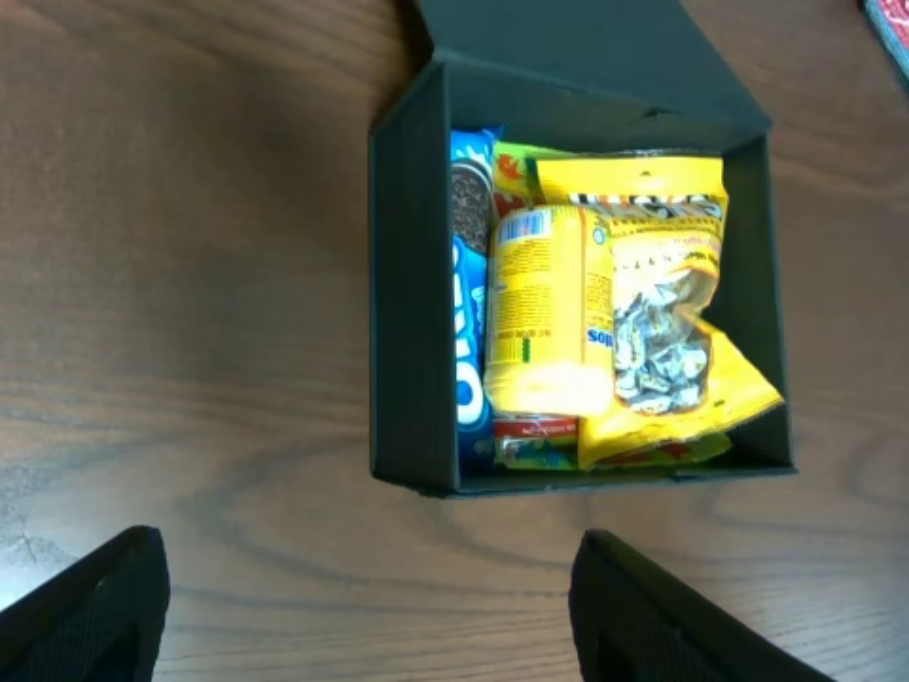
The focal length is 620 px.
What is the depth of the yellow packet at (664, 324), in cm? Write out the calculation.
Actual size ≈ 15.0 cm
Edges: (641, 159), (681, 440)
Apparent size = sqrt((681 - 641)^2 + (440 - 159)^2) = 284 px
Depth = focal length * actual size / apparent size = 620 * 15.0 / 284 = 32.7 cm
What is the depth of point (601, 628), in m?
0.083
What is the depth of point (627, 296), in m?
0.313
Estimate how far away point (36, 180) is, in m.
0.270
